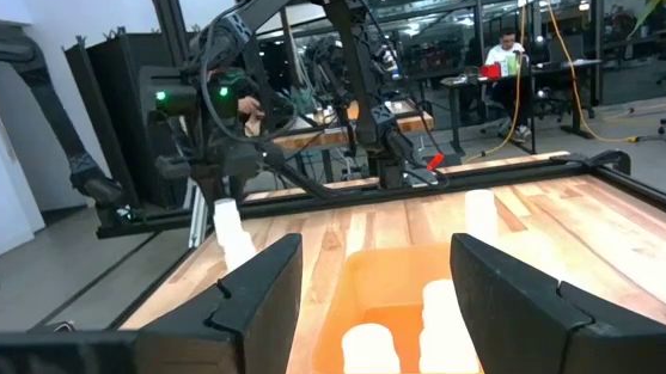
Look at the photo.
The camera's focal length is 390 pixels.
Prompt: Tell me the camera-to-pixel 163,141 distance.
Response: 57 cm

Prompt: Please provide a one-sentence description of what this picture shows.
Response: The picture shows a wooden work table with an orange container and several white objects between two dark gripper fingers, with black robotic arms behind it and a person seated at a desk in the background.

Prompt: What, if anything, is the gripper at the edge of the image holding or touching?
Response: Nothing appears to be held.

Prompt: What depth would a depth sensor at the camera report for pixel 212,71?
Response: 54 cm

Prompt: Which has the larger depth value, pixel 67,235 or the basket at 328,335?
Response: pixel 67,235

